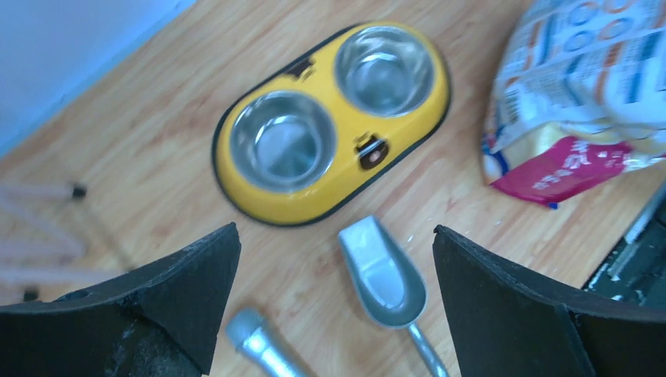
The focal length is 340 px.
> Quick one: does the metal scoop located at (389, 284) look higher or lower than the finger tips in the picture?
Lower
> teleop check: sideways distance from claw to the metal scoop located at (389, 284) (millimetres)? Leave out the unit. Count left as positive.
-66
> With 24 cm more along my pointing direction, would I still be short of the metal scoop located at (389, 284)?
No
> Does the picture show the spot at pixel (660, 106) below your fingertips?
No
